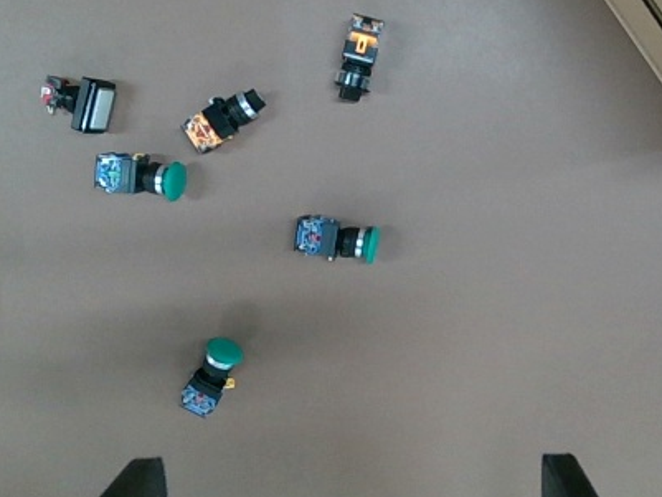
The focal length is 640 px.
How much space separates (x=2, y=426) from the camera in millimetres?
736

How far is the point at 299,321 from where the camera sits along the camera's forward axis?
67.4 cm

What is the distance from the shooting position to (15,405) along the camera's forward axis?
728 millimetres

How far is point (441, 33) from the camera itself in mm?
597

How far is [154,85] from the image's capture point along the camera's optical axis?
2.090 feet

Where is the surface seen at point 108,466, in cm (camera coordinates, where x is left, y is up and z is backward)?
(24.3, -24.0, -73.4)

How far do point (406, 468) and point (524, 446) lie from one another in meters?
0.130

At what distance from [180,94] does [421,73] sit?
235mm

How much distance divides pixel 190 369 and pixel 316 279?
0.550 feet

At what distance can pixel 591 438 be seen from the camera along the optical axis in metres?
0.670

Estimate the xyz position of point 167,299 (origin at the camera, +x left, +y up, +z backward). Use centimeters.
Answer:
(16.8, -5.3, -68.4)

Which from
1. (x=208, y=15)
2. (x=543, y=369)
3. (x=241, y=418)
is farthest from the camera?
(x=241, y=418)

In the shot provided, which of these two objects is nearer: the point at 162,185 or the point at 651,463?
the point at 162,185

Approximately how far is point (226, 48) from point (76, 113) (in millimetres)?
152

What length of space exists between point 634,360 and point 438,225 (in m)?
0.255

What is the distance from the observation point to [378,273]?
2.147 ft

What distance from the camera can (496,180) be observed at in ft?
2.038

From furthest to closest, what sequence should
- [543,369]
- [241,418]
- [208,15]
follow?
[241,418], [543,369], [208,15]

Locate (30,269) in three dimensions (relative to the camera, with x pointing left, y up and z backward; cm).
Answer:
(30.8, -2.2, -69.2)

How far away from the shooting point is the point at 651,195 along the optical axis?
1.993ft

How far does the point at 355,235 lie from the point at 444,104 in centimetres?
15.4

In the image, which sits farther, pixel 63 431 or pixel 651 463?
pixel 63 431

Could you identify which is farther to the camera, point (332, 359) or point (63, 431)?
point (63, 431)
